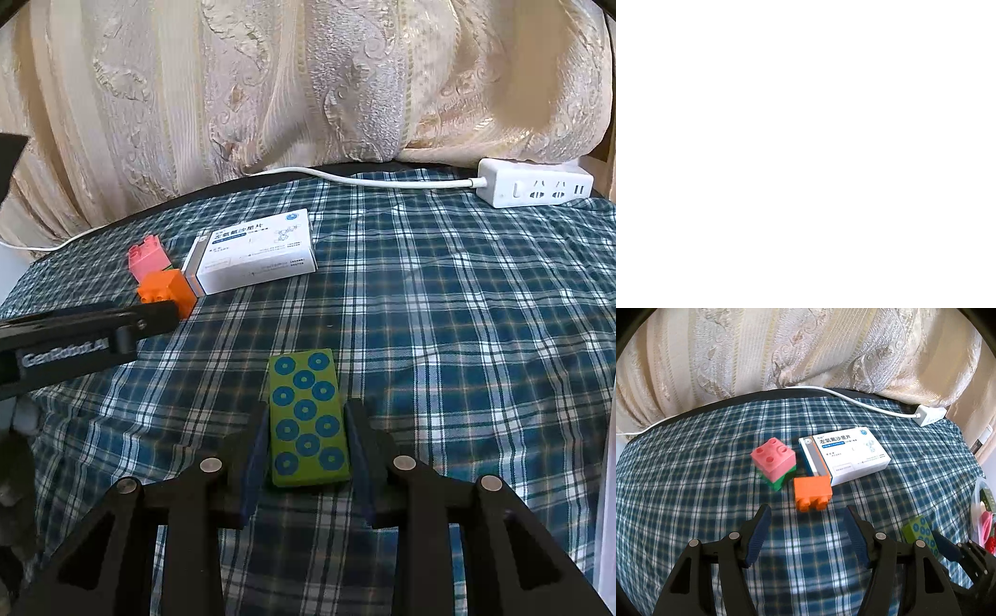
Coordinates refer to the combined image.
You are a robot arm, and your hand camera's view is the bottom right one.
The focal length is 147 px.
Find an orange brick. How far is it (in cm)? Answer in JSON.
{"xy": [812, 493], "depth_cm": 11.9}
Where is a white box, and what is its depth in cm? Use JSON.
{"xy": [846, 455], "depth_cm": 15.7}
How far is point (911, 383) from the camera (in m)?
0.240
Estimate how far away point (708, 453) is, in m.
0.178
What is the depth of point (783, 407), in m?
0.244
